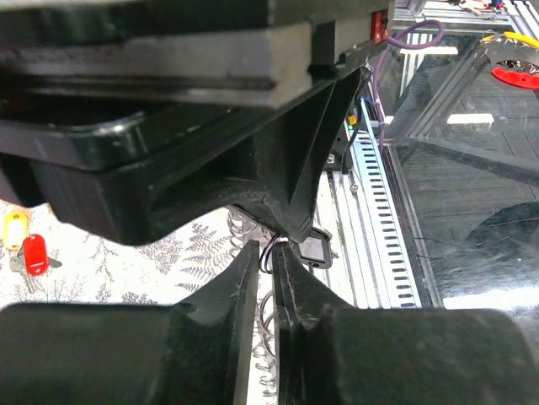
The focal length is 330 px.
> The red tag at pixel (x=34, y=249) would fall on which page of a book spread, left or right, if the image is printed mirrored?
Right
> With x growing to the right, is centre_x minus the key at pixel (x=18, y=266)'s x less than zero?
No
